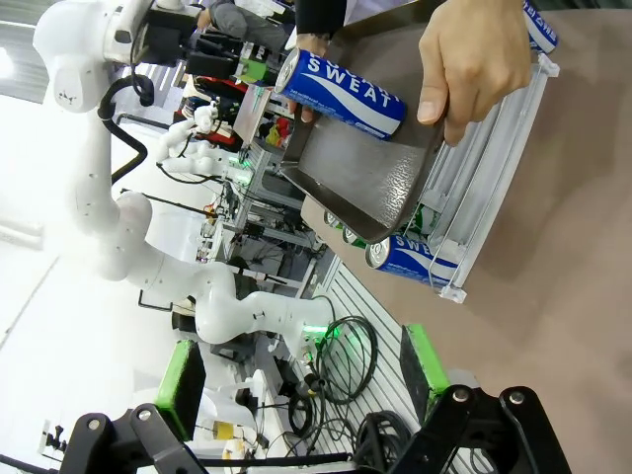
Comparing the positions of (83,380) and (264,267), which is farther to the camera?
(264,267)

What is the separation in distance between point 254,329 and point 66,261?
3.733m

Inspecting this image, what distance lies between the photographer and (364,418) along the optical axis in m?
0.811

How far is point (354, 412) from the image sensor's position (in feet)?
2.786

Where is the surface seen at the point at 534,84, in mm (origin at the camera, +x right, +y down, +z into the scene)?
(317, -238, 418)

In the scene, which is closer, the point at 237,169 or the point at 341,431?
the point at 341,431

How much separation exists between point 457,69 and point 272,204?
2.684 metres

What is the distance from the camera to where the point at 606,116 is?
314mm

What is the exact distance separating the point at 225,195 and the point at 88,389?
75.71 inches

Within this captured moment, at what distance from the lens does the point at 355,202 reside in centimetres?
44.4

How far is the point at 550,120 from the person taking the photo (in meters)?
0.396

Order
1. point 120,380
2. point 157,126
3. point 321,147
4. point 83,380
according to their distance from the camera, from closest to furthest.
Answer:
point 321,147
point 83,380
point 120,380
point 157,126

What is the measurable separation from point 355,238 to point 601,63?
1.449 ft

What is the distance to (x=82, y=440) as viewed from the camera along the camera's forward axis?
0.078m

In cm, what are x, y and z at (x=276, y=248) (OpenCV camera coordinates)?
(-40.5, 1.0, 351.8)

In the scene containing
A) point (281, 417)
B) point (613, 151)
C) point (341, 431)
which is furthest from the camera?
point (281, 417)

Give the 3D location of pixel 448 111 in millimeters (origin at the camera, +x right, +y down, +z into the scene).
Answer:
(112, -116, 278)

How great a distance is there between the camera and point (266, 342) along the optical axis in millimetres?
3256

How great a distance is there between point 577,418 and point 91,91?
73.5cm

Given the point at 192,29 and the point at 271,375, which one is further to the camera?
the point at 271,375

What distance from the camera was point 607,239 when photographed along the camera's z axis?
0.990 ft

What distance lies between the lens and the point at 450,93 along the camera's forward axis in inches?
10.35

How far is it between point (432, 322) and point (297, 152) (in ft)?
1.203
